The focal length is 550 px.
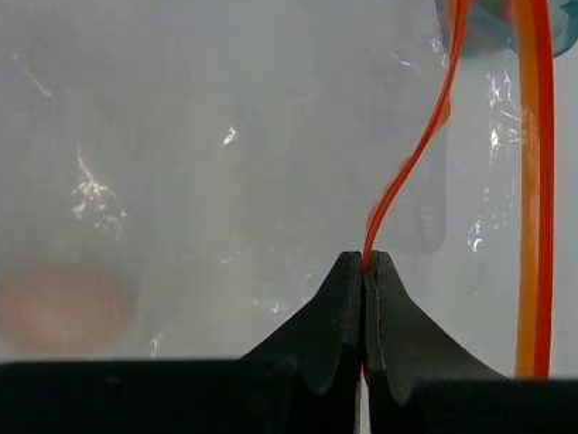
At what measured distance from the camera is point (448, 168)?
1.472 ft

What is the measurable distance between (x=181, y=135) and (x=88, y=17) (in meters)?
0.086

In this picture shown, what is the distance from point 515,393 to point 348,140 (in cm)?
38.2

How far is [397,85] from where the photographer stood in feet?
1.383

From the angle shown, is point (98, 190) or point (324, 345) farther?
point (98, 190)

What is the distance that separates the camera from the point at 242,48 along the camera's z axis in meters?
0.379

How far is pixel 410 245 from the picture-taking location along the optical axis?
41.9cm

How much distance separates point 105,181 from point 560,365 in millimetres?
409

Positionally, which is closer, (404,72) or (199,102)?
(199,102)

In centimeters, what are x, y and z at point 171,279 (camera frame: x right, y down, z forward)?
(-6.8, 3.6, 33.8)

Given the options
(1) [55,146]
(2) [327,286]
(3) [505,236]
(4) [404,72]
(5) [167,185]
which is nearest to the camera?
(2) [327,286]

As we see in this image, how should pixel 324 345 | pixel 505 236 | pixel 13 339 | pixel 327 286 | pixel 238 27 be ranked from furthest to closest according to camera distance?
pixel 505 236 > pixel 238 27 > pixel 13 339 > pixel 327 286 > pixel 324 345

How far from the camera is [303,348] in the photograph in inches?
3.39

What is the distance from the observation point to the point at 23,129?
0.315m

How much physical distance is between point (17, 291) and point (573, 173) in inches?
19.04

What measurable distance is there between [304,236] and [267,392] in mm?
345

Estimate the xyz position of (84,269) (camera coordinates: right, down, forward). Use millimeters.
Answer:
(-111, 28, 319)

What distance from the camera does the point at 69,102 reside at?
0.327 meters

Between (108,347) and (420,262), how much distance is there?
22.8cm

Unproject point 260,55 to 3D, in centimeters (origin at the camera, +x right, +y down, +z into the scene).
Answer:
(-1.9, -11.2, 38.5)

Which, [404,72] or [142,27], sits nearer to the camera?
[142,27]

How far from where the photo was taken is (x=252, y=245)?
36.3 centimetres

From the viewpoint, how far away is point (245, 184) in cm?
36.7
